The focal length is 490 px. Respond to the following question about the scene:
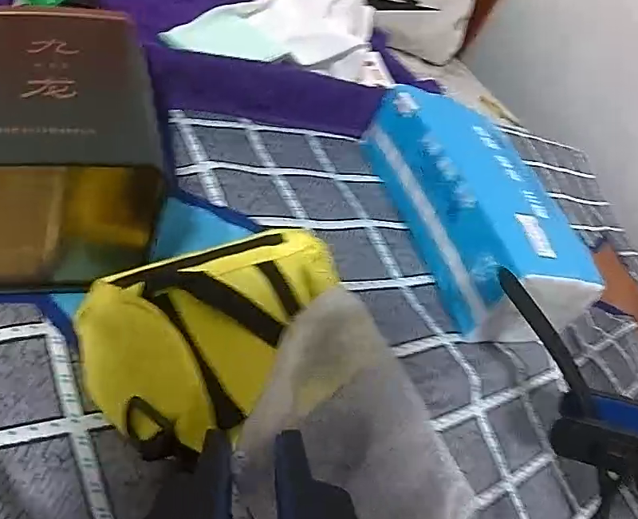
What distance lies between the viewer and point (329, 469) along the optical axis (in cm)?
14.5

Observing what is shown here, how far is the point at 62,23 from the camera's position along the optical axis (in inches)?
6.72

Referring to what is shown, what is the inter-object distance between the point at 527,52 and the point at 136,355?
2.589ft

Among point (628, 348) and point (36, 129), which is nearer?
point (36, 129)

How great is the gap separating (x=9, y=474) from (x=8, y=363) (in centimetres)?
3.9

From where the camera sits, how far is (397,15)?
1.647 feet

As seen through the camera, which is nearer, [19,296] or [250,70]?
[19,296]

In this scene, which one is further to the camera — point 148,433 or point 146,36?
point 146,36

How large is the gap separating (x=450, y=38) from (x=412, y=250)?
0.420 meters

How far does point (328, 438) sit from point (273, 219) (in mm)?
120

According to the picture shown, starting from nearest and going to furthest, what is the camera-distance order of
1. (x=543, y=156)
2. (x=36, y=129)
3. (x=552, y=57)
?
1. (x=36, y=129)
2. (x=543, y=156)
3. (x=552, y=57)

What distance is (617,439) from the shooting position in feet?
0.518

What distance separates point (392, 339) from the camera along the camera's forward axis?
217 mm

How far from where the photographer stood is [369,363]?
0.161 m

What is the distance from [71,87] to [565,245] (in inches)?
9.33

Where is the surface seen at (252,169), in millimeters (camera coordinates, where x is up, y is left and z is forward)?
(48, 34, 255)

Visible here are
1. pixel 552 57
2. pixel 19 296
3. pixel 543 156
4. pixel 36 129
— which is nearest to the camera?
pixel 36 129

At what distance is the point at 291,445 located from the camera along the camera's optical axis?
104 millimetres

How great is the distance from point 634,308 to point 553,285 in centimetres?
23.4

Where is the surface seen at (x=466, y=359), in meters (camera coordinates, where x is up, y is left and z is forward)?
(-0.047, -0.073, 0.229)

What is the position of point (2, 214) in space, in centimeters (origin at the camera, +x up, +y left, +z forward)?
(1.6, 9.3, 12.5)

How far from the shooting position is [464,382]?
21.9 centimetres

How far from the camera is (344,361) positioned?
15.6cm
